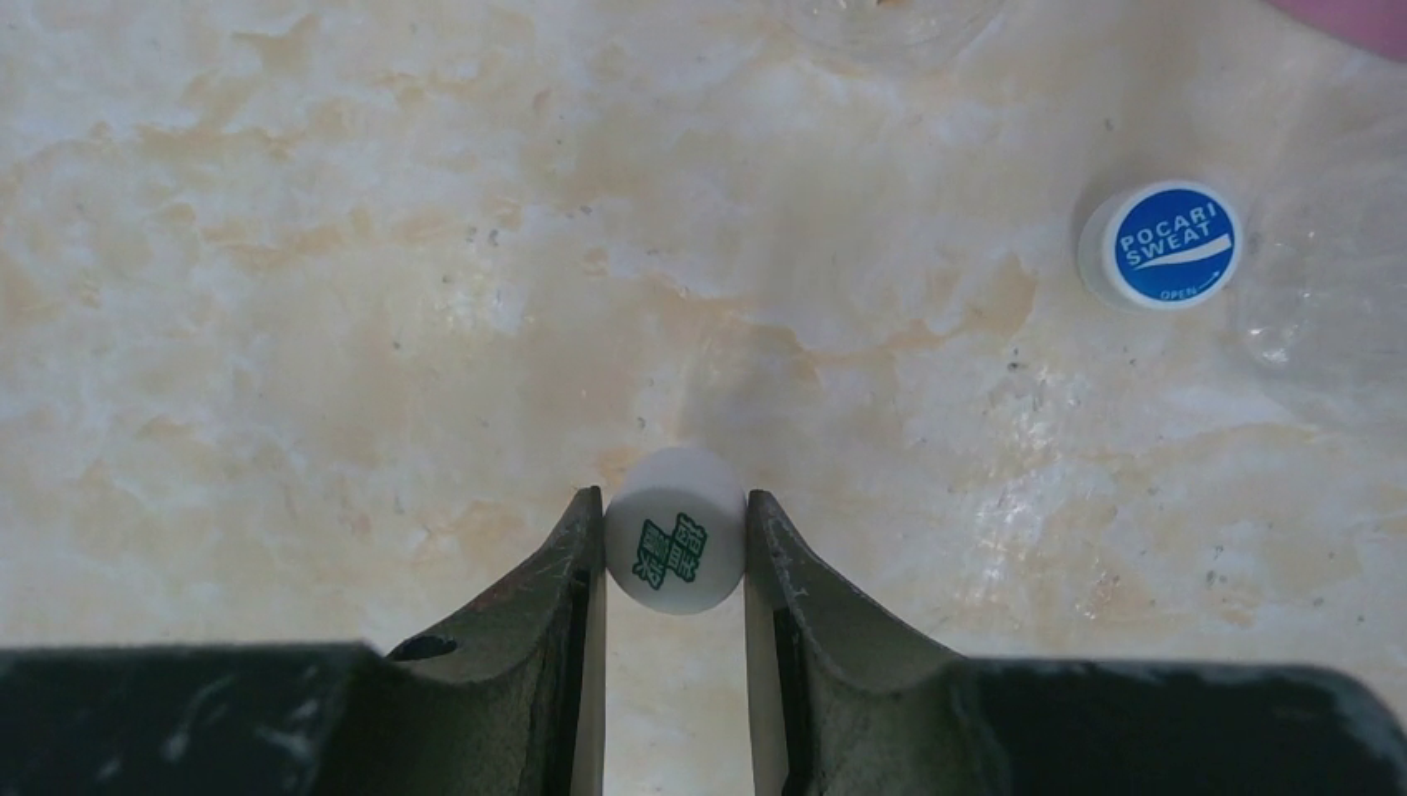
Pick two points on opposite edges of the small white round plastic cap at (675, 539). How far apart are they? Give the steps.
Real span ≈ 3.1 cm
Endpoints: (675, 448), (675, 612)
Apparent span = 612 − 448 = 164 px
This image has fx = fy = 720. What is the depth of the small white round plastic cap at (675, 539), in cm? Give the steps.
Distance = focal length × real span ÷ apparent span = 720 × 3.1 ÷ 164 = 13.6 cm
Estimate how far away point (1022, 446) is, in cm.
18.5
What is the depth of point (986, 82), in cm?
17.4
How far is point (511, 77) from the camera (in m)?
0.20
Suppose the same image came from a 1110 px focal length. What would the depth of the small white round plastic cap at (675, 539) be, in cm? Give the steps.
Distance = focal length × real span ÷ apparent span = 1110 × 3.1 ÷ 164 = 21.0 cm
